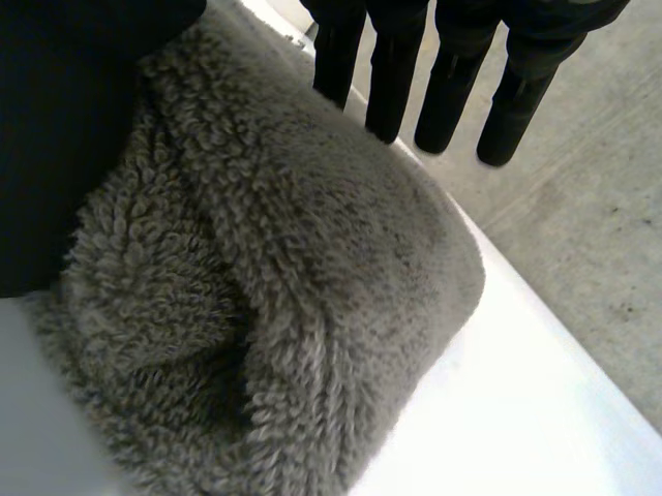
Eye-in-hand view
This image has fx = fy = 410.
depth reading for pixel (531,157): 61.7 cm
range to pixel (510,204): 63.0 cm
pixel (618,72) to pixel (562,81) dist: 6.7 cm
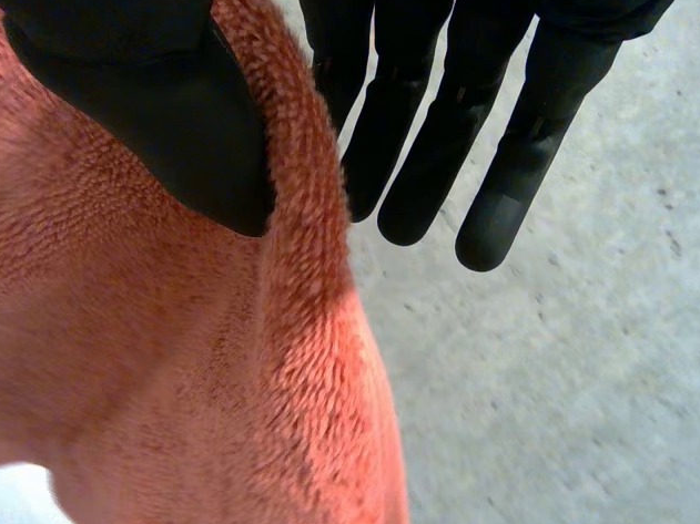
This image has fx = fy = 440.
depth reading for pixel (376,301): 62.5 cm
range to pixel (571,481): 60.6 cm
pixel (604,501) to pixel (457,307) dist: 33.2 cm
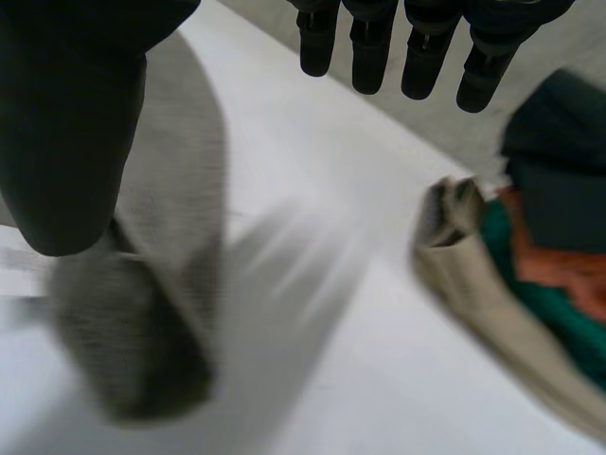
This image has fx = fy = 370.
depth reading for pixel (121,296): 19.5 cm
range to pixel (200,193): 28.3 cm
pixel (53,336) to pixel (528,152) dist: 32.8 cm
